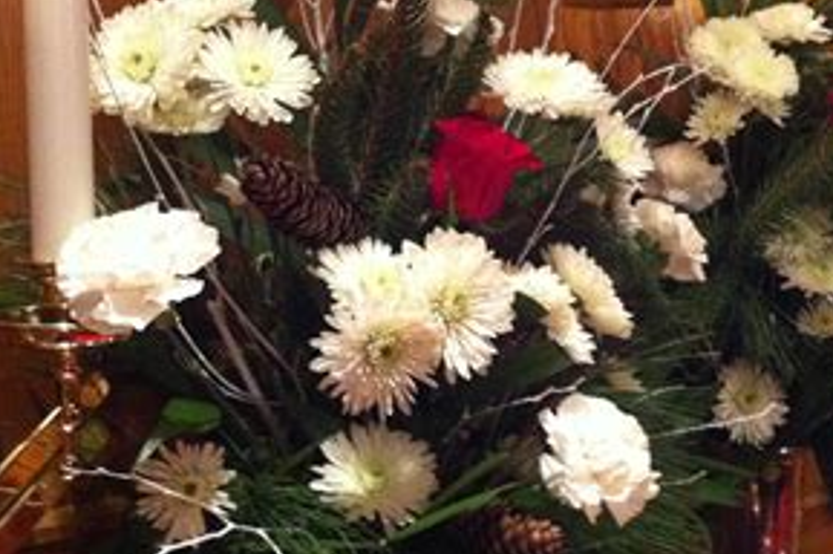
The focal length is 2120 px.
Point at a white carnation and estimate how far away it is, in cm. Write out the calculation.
Pixel: (134, 266)
Opposite edges: (64, 295), (214, 232)
Size in the image = sqrt((214 - 64)**2 + (295 - 232)**2) = 163 px
True size ~ 8.1 cm
Depth = focal length * true size / size in the image = 2120 * 8.1 / 163 = 105.3 cm
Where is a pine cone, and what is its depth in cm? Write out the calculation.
Pixel: (301, 203)
Opposite edges: (240, 168), (361, 238)
Size in the image = sqrt((361 - 240)**2 + (238 - 168)**2) = 140 px
True size ~ 7.5 cm
Depth = focal length * true size / size in the image = 2120 * 7.5 / 140 = 113.6 cm
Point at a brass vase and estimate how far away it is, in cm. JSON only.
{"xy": [762, 523], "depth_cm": 151.1}
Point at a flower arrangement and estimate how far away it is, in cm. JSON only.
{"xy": [822, 232], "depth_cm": 142.3}
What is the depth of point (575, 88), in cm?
127.1
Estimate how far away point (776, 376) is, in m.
1.427
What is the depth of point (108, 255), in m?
1.054
